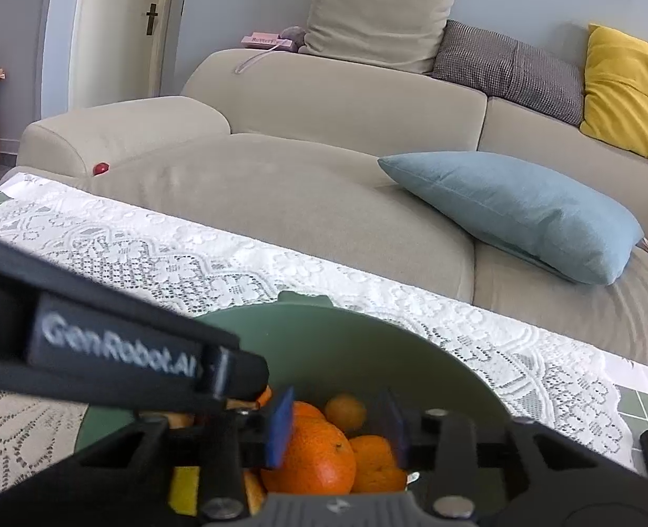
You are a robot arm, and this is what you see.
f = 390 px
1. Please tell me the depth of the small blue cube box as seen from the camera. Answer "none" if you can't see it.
none
2. What is the distance between the camera and the smaller brown fruit? Answer "none" if you can't see it.
21.9 centimetres
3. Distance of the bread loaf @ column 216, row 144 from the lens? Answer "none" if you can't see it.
none
